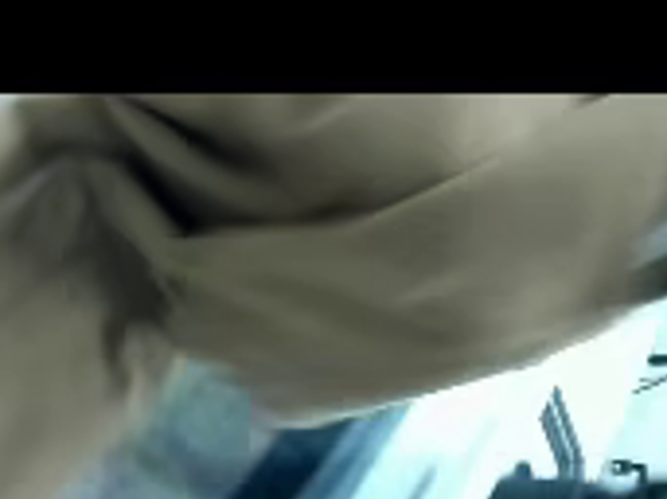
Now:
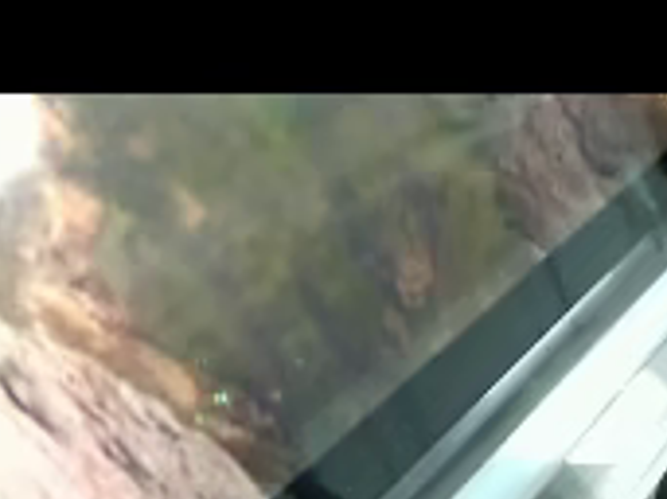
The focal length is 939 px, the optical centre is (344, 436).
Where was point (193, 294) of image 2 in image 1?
[49, 471]
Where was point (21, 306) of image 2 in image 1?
out of view
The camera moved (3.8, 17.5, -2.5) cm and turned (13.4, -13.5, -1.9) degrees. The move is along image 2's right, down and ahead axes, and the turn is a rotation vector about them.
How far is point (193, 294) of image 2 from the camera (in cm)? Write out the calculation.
Match in image 1: (49, 471)
Lens distortion: small
Corrected for the turn = (49, 471) rotated by (-13.4, 13.5, 1.9) degrees = (270, 685)
Parallax in y = 685 − 294 = 391 px
Pixels from centre = 685 − 436 = 249 px
Depth = (focal length × move down − pixels from centre × move ahead) ÷ parallax = (939 × 17.5 − 249 × (-2.5)) ÷ 391 = (16432.5 − (-622.5)) ÷ 391 = 17055 ÷ 391 = 43.6 cm
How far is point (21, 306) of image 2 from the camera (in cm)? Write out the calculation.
Match in image 1: out of view, so can't triangulate
Depth by eye ≈ 38.9 cm
